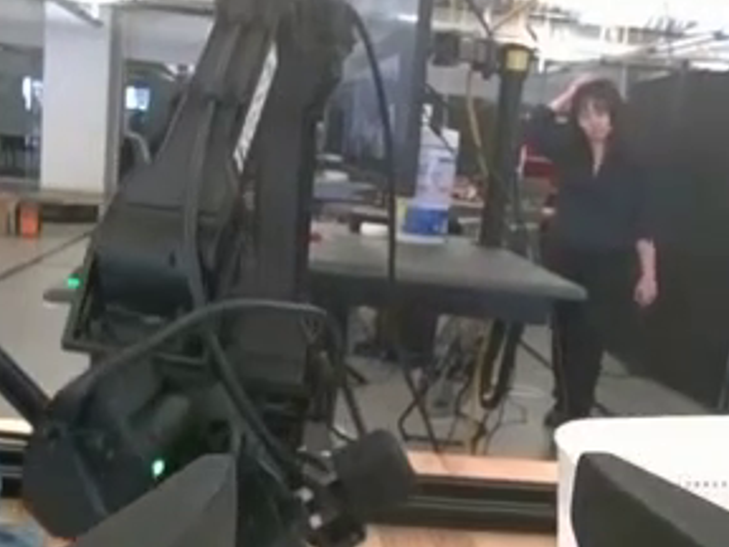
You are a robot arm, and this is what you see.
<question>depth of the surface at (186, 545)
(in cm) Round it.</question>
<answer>8 cm</answer>
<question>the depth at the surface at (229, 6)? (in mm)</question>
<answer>492 mm</answer>
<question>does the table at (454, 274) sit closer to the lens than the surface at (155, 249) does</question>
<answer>No</answer>
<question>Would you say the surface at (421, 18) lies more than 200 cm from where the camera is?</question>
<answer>No</answer>
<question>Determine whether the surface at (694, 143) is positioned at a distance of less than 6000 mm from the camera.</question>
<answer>Yes</answer>
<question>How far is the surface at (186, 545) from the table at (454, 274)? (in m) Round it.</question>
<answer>1.26 m</answer>
